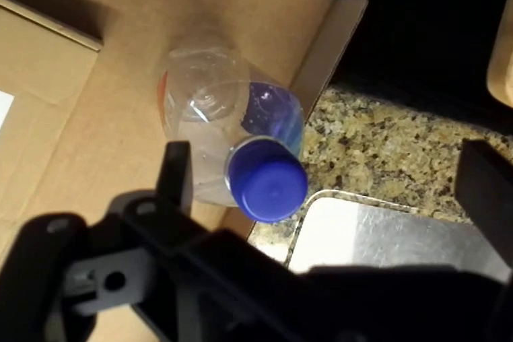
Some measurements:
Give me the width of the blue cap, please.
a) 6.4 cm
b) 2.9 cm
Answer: b
